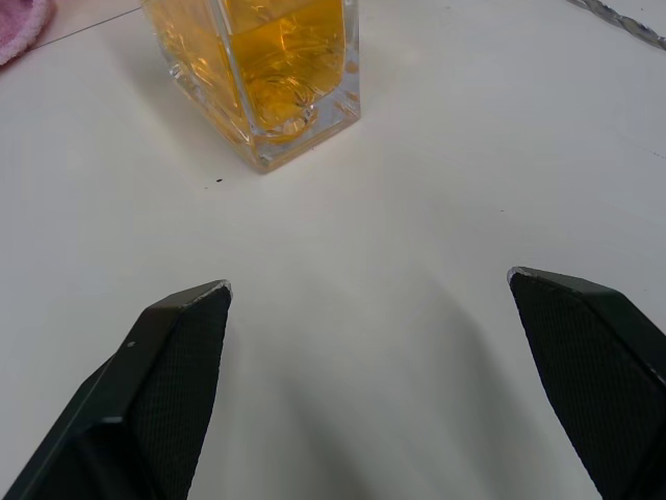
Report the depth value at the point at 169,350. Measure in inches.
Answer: About 2.6 in.
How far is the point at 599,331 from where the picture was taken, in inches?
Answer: About 2.7 in.
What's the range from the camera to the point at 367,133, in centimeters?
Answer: About 17.0 cm.
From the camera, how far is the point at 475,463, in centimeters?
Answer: About 9.9 cm.
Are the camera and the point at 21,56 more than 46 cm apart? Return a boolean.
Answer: False
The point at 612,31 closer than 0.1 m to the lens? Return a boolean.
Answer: False
